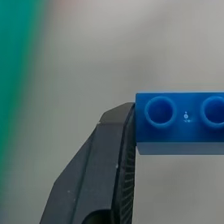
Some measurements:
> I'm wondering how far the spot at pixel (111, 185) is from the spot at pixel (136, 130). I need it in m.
approximately 0.032 m
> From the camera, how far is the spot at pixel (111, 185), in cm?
approximately 6.3 cm
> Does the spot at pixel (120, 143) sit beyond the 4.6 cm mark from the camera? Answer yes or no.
yes
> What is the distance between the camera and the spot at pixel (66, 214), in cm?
approximately 6.1 cm
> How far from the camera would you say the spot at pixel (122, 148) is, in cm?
approximately 7.2 cm
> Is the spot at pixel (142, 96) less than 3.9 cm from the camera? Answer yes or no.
no
